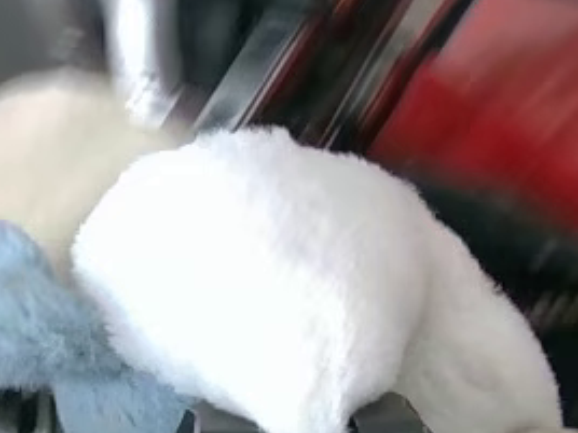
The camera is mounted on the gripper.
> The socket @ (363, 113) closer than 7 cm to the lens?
Socket not found
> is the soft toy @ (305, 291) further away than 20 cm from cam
Nope
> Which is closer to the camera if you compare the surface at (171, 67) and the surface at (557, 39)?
The surface at (171, 67)
